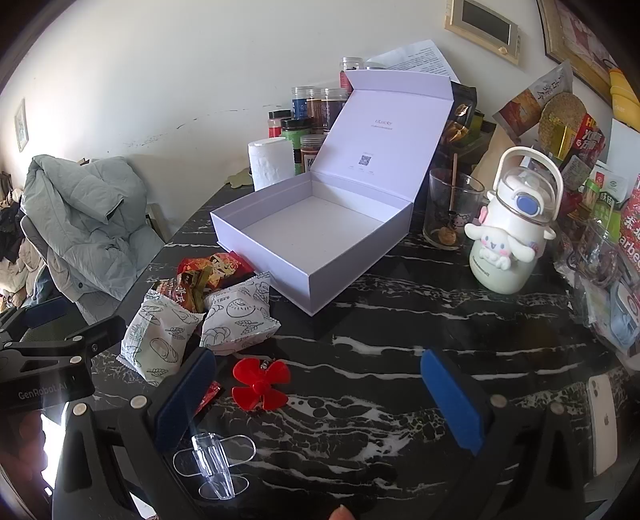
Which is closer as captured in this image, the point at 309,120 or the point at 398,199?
the point at 398,199

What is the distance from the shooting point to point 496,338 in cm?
22.6

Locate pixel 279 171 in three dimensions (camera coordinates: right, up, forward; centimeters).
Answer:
(-7.3, 19.8, 43.0)

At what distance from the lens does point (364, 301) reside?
28.3cm

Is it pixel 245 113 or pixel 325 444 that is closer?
pixel 325 444

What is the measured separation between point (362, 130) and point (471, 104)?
0.710 ft

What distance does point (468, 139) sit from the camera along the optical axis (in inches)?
14.19

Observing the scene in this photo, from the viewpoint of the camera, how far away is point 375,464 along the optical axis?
0.152 metres

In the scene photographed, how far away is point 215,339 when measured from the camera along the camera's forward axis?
8.20 inches

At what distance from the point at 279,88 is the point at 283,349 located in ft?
2.143

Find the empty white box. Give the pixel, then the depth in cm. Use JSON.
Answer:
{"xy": [320, 236], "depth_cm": 37.7}

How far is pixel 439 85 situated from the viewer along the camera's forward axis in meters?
0.289

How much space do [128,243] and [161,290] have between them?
2.409 feet

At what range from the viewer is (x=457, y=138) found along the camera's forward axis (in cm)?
33.1

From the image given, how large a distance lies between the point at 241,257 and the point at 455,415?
1.054ft

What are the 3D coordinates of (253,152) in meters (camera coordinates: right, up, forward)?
(-0.121, 0.233, 0.406)

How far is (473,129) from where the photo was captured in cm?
36.6
